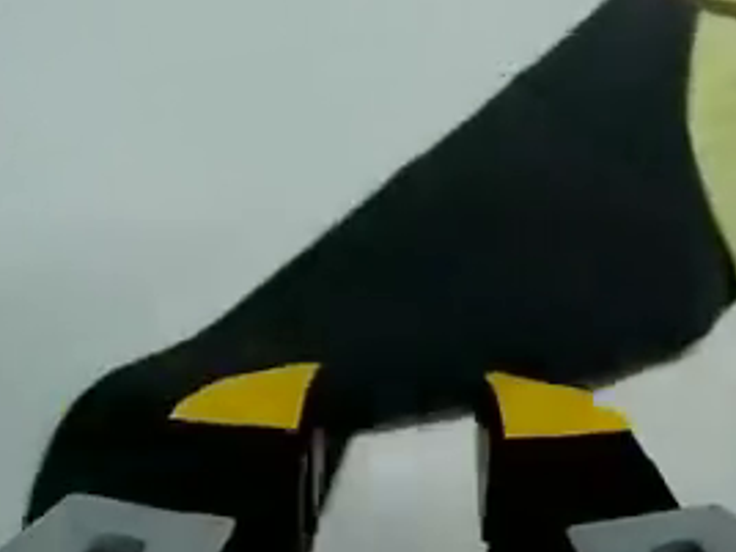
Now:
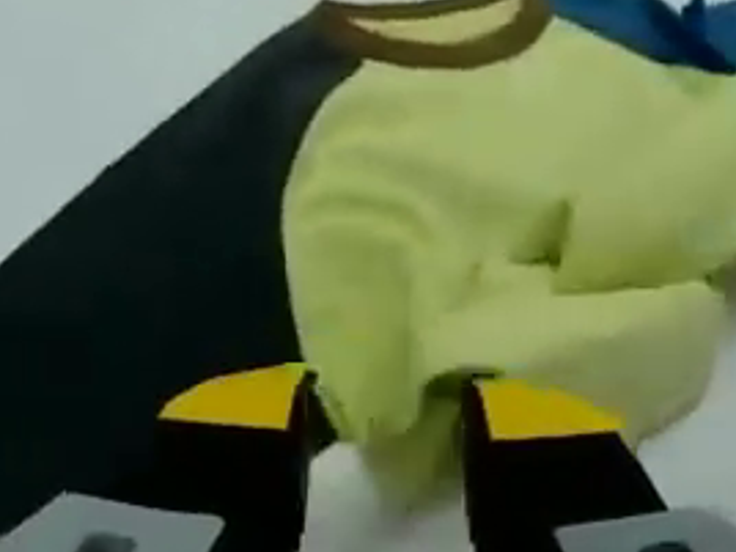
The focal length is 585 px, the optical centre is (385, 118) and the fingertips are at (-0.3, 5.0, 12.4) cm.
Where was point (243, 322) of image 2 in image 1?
[652, 228]
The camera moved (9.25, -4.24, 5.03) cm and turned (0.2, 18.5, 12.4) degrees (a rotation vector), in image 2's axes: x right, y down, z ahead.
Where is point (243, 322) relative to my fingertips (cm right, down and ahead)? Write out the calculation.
In image 1: (652, 228)
Lens distortion: too large to triangulate
Depth by eye ≈ 19.1 cm
Right of the camera ≈ -5.0 cm
Down from the camera ≈ 7.1 cm
Offset = (right, down, depth) − fingertips = (-5.0, 7.1, 19.1) − (-0.3, 5.0, 12.4) = (-4.7, 2.1, 6.7) cm
Between the fingers? no
